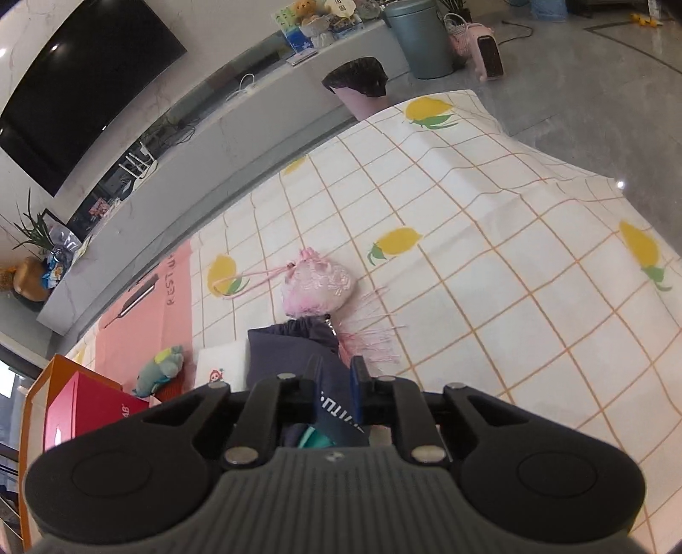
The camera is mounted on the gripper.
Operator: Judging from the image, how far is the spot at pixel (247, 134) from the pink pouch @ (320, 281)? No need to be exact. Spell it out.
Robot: One hundred forty-two centimetres
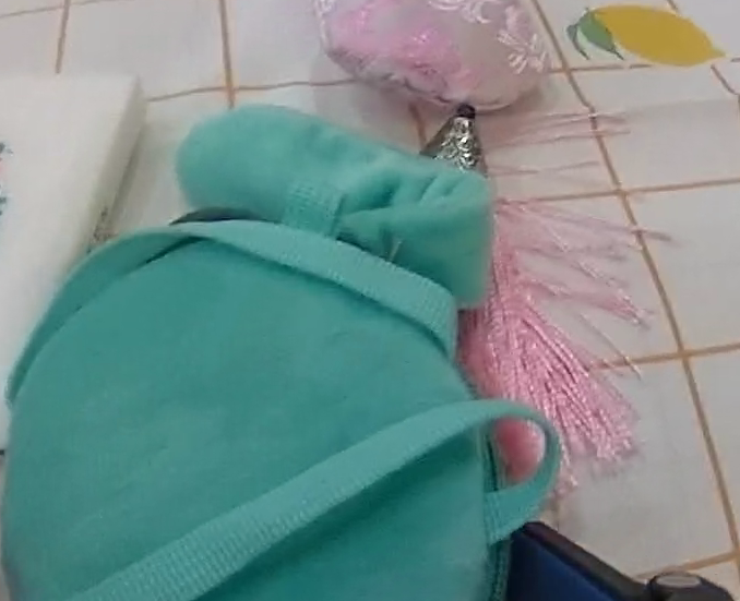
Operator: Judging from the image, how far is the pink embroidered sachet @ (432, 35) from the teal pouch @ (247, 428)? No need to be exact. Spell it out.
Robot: Eleven centimetres
